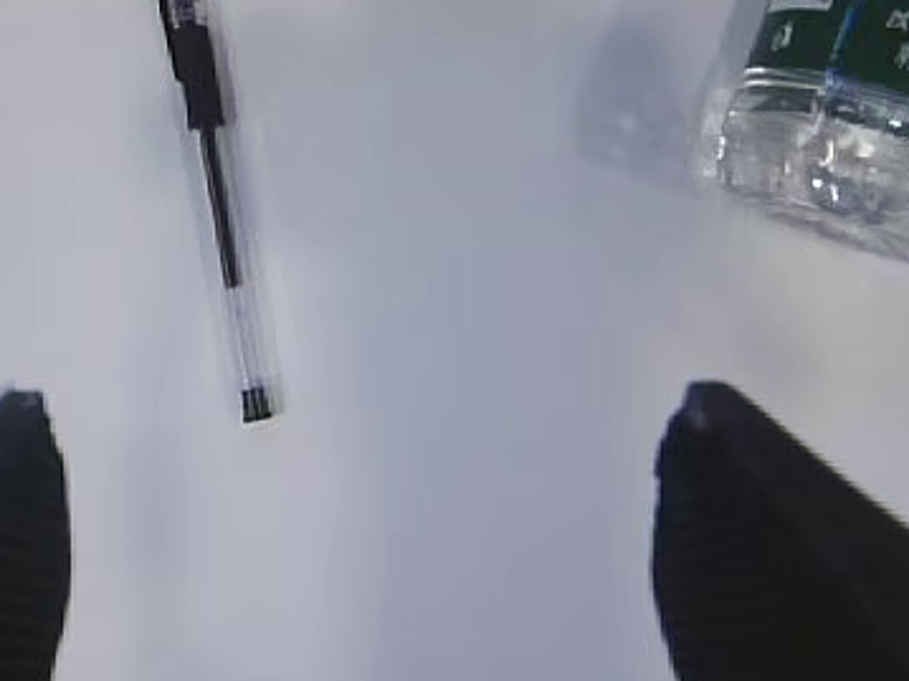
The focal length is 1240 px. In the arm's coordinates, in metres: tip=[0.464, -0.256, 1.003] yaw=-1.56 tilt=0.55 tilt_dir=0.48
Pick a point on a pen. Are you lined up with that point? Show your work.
Pen: at (211, 145)
Where the gripper would land: (557, 301)
Error right in the picture ≈ -0.098 m
Error up in the picture ≈ 0.044 m
Picture right, in the arm's axes = (cos(yaw), sin(yaw)) = (cos(-1.56), sin(-1.56)) = (0.011, -1.000)
Picture up, in the arm's axes = (-sin(yaw), cos(yaw)) = (1.000, 0.011)
Move = error right · picture right + error up · picture up = -0.098 · (0.011, -1.000) + 0.044 · (1.000, 0.011) = (0.043, 0.098) m
Target = tip + move = (0.464, -0.256) + (0.043, 0.098) = (0.507, -0.158) m
Length of the move = √(0.043² + 0.098²) = 0.107 m
Lined up (within 0.02 m)? 0.107 ≥ 0.02, so no
